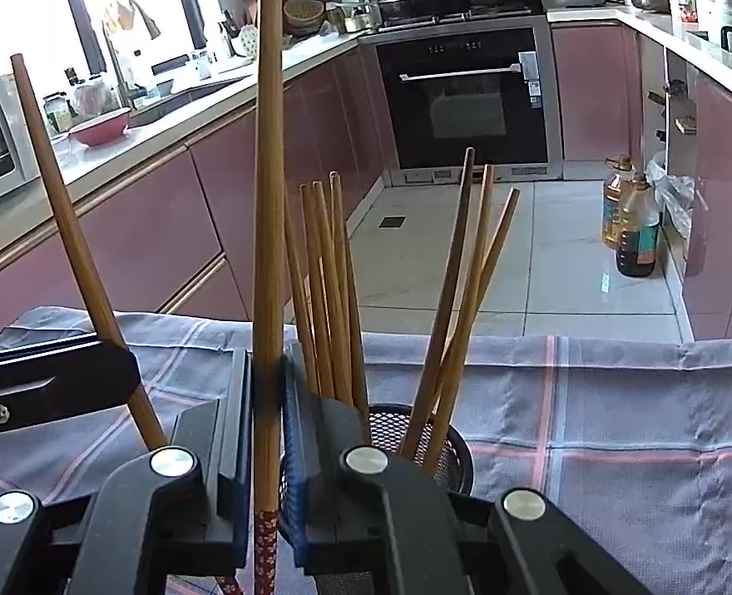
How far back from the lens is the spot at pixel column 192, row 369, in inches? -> 17.1 in
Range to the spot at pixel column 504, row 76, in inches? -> 81.4 in
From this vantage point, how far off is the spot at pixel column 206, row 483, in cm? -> 7.6 cm
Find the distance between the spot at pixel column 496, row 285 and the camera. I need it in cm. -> 172.8 cm
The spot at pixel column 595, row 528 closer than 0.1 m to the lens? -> no
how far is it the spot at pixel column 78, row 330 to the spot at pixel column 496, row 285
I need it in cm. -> 145.1 cm
